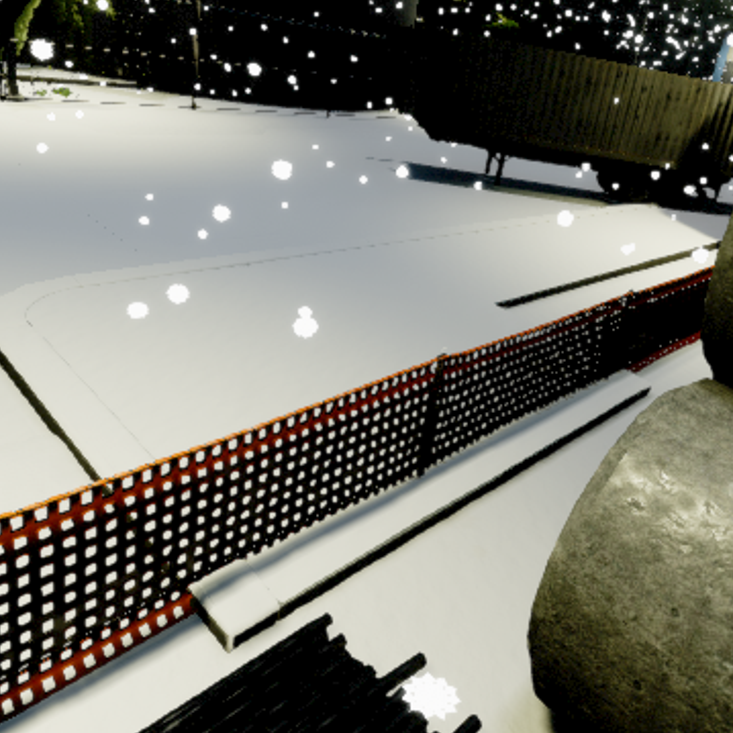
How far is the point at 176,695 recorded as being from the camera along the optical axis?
3940mm

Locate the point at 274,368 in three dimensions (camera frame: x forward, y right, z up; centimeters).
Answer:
(674, -85, 3)

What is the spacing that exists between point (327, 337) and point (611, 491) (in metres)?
4.75

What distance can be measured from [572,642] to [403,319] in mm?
5358

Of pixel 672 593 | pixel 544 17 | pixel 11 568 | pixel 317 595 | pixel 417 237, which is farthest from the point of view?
pixel 544 17

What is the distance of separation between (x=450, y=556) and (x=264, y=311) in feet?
13.2

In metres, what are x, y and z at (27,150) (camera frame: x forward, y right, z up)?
(13.92, -6.63, 4.43)

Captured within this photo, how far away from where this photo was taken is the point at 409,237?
36.1 feet

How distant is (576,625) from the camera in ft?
10.2

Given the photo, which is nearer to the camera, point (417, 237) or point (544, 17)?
point (417, 237)

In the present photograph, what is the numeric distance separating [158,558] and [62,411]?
2.31 meters

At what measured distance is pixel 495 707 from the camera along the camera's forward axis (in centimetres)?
394

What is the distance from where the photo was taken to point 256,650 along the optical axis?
420 cm

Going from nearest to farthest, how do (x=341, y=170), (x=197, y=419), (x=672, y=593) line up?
(x=672, y=593) → (x=197, y=419) → (x=341, y=170)

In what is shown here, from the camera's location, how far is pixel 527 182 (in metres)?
18.3

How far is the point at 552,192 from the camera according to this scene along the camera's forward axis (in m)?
17.5

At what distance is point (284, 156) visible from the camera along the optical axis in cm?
1680

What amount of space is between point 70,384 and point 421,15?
35154mm

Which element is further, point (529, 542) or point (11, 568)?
point (529, 542)

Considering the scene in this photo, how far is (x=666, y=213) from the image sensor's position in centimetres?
1599

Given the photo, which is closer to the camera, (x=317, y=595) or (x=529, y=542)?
(x=317, y=595)

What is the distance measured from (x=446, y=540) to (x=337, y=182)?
11.5 metres

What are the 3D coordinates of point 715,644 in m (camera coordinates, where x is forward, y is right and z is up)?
(2.66, 1.45, -1.14)
